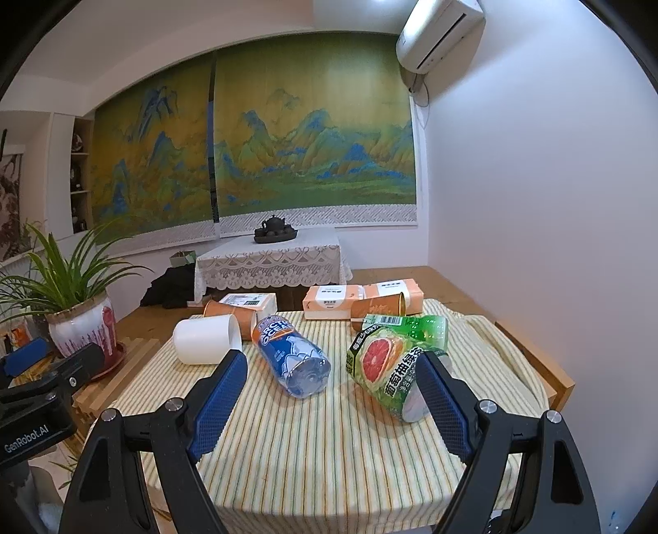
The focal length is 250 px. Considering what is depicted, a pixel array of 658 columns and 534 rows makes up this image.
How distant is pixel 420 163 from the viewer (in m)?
1.65

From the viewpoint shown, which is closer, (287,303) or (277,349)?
(277,349)

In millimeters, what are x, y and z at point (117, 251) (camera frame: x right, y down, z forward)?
(-2026, -319, 1775)

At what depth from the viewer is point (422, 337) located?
309mm

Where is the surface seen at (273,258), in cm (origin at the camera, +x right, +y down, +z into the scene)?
(-26.0, -12.3, 114.6)

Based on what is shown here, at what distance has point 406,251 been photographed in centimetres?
187.8

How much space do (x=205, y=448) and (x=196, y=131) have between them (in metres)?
2.14

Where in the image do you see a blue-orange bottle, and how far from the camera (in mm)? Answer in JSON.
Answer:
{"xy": [290, 355], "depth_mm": 277}

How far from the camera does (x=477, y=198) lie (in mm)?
1109

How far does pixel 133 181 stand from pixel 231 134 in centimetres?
102.1

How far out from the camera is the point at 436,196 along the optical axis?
160.3 cm

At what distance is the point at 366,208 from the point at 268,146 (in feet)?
2.81

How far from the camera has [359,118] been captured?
1.54m

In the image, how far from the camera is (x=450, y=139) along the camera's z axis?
1239 mm

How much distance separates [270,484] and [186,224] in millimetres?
2011

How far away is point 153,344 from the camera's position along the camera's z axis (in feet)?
1.49

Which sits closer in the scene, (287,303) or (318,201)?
(287,303)

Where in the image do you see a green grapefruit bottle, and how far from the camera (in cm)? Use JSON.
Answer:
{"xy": [393, 366], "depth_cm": 23.1}

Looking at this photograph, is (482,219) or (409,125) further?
(409,125)
